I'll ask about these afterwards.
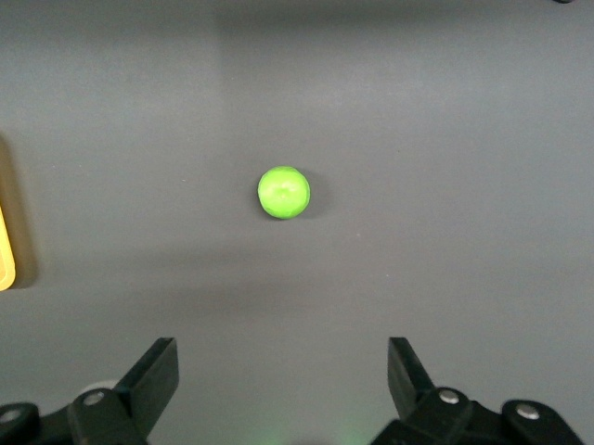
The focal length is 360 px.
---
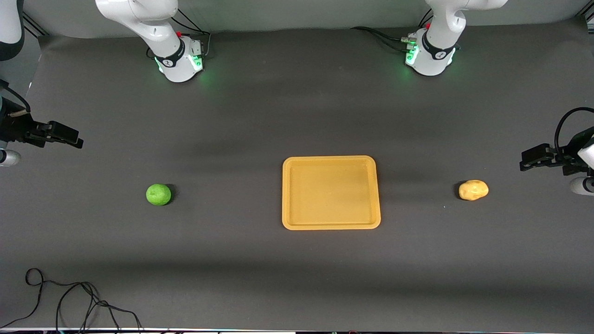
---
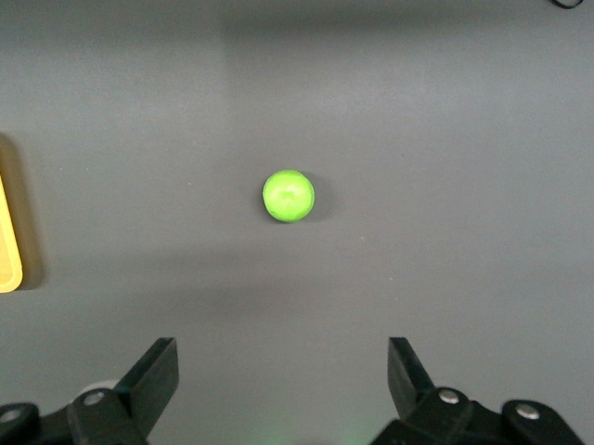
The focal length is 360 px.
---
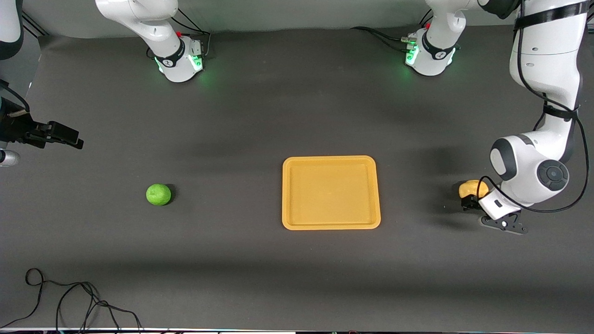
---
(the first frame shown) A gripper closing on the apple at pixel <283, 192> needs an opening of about 3.0 inches.
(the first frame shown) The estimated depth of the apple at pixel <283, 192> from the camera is 20.1 inches.
